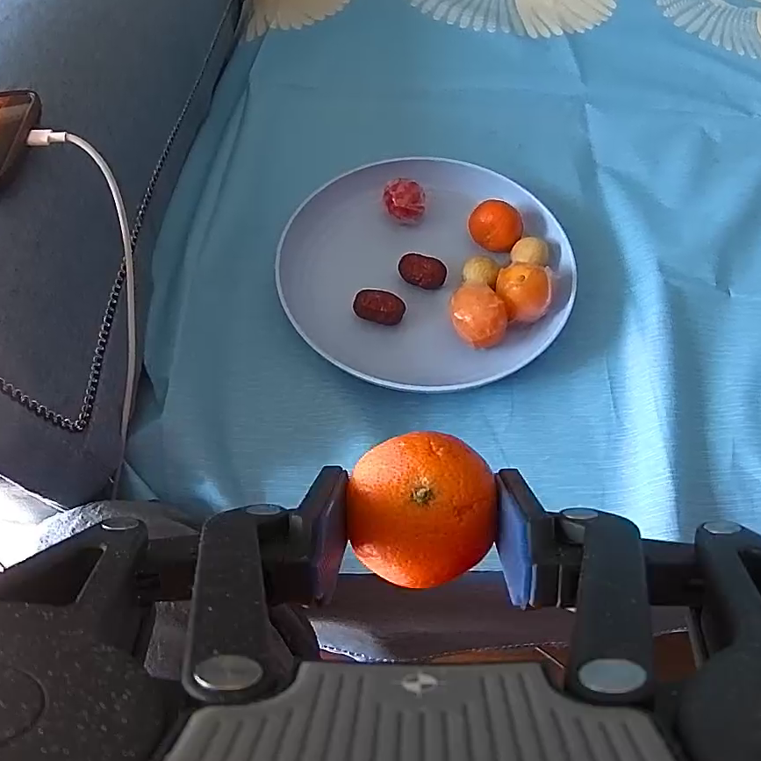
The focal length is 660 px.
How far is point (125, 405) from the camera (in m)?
0.35
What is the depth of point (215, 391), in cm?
38.2
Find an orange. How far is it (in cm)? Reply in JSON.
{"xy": [422, 509], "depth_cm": 13.2}
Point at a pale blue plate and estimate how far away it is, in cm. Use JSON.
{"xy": [339, 336], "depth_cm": 40.9}
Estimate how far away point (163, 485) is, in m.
0.36
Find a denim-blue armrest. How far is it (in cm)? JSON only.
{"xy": [107, 24], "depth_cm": 40.4}
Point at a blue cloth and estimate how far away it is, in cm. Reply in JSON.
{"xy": [751, 231], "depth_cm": 48.3}
